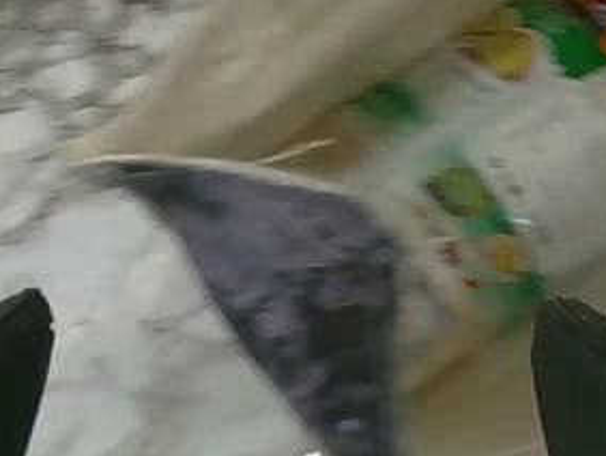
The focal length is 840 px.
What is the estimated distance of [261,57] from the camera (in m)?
0.213

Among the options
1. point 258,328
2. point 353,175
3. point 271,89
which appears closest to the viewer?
point 271,89

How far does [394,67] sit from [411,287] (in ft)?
0.388

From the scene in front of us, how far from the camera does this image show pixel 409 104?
42.6 centimetres

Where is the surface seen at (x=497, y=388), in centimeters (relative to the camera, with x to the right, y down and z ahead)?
(8.6, 7.0, 36.9)

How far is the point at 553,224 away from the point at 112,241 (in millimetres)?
244

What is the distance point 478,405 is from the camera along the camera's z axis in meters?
0.347

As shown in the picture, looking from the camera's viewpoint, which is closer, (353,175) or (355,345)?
(355,345)

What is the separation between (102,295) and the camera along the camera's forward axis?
48.1 cm

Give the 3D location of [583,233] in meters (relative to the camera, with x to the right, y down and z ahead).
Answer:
(0.136, 0.003, 0.404)

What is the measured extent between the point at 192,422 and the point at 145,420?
2.6cm

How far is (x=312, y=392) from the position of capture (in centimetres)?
29.0

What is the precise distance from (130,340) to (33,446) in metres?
0.078

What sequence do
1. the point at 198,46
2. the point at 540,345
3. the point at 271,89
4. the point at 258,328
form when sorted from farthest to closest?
the point at 258,328 → the point at 271,89 → the point at 198,46 → the point at 540,345

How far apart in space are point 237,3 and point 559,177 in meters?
0.247

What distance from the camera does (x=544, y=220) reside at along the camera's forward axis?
39.6 cm

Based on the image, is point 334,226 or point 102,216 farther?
point 102,216

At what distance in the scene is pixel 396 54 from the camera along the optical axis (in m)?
0.405

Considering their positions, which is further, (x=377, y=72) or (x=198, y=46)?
(x=377, y=72)

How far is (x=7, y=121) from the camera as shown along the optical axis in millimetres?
485

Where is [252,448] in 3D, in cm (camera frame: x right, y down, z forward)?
(-2.8, 12.5, 48.0)

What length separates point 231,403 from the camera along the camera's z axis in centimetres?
48.1

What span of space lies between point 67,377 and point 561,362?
392 millimetres
